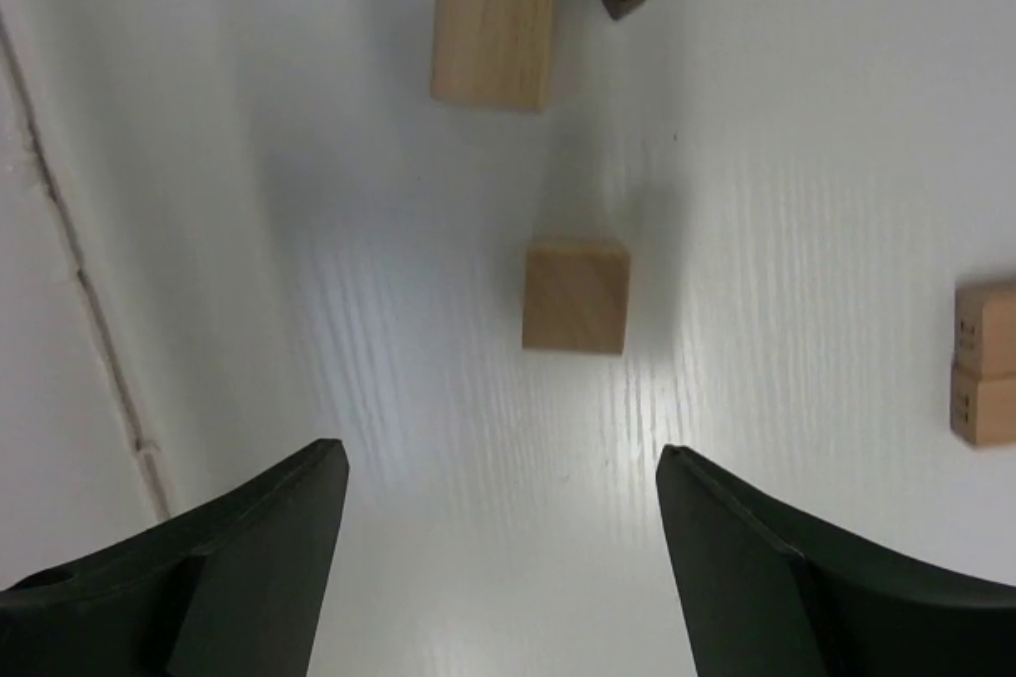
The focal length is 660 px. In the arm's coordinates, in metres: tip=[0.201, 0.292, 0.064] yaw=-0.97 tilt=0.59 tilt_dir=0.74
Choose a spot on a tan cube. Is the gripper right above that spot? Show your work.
Tan cube: pixel (576, 297)
Spot straight below the gripper: (518, 372)
Offset right in the picture ~ 0.018 m
Offset up in the picture ~ 0.030 m
Picture right, in the arm's axes = (cos(yaw), sin(yaw)) = (cos(-0.97), sin(-0.97)) = (0.565, -0.825)
Picture up, in the arm's axes = (-sin(yaw), cos(yaw)) = (0.825, 0.565)
Move = offset right * picture right + offset up * picture up = 0.018 * (0.565, -0.825) + 0.030 * (0.825, 0.565) = (0.035, 0.002) m
Goal = tip + move = (0.201, 0.292) + (0.035, 0.002) = (0.236, 0.294) m
Length of the move = sqrt(0.035**2 + 0.002**2) = 0.035 m
Lined up (within 0.02 m)? 0.035 >= 0.02, so no
